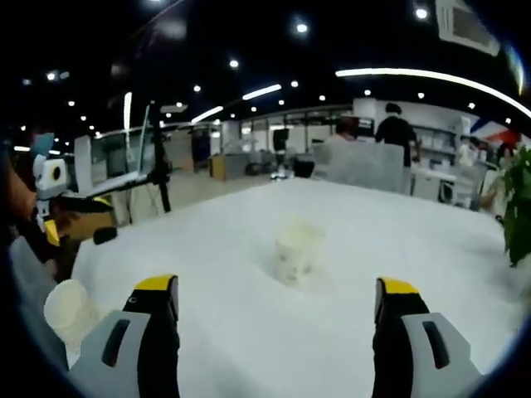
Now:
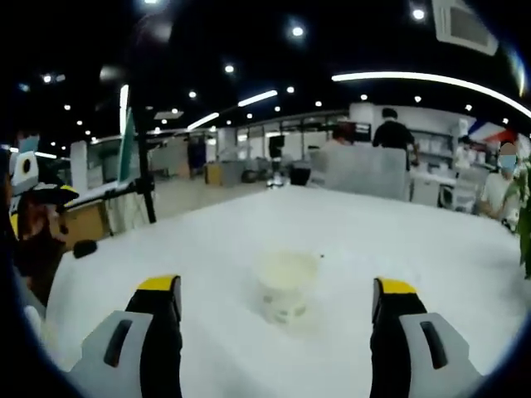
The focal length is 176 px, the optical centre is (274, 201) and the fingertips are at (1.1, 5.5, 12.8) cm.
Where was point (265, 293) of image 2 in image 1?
[280, 254]
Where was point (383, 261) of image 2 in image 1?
[379, 249]
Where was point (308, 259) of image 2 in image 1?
[312, 232]
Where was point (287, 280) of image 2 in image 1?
[298, 244]
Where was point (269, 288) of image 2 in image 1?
[282, 251]
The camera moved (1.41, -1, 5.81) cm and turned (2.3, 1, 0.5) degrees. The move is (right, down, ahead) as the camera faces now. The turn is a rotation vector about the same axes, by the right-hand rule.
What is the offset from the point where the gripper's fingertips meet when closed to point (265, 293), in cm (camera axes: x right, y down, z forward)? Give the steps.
In image 1: (280, 254)
Lens distortion: too large to triangulate
Depth: about 15.8 cm
Right of the camera: about -0.9 cm
Down from the camera: about 9.1 cm
From the fingertips = (right, down, depth) - fingertips = (-0.9, 9.1, 15.8) - (1.1, 5.5, 12.8) = (-2.0, 3.6, 3.0) cm
Between the fingers? no
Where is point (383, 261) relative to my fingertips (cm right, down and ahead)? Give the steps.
In image 1: (379, 249)
Lens distortion: too large to triangulate
Depth: about 28.7 cm
Right of the camera: about 21.9 cm
Down from the camera: about 12.0 cm
From the fingertips = (right, down, depth) - fingertips = (21.9, 12.0, 28.7) - (1.1, 5.5, 12.8) = (20.8, 6.5, 15.9) cm
Between the fingers? no
